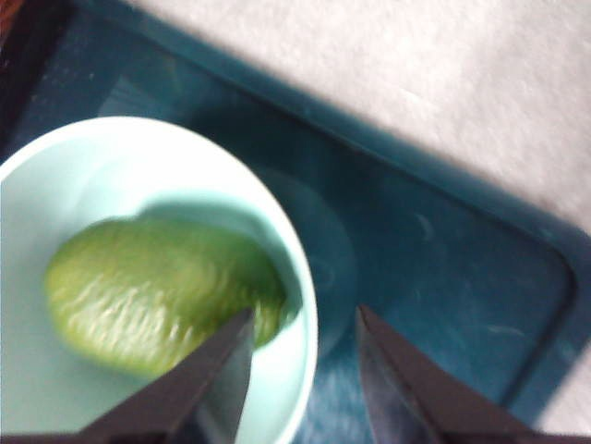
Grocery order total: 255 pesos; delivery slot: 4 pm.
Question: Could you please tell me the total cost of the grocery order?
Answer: The grocery order total is 255 pesos.

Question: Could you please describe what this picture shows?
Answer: A green, avocado-like object lies in a pale mint bowl on a dark blue tray, with two black gripper fingers at the bottom of the view.

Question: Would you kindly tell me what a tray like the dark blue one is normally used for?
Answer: A tray is normally used for carrying or holding food, dishes and other items.

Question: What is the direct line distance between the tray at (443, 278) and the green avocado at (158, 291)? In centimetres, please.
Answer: 10.5 cm

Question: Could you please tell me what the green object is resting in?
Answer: The green object is resting in a pale mint bowl.

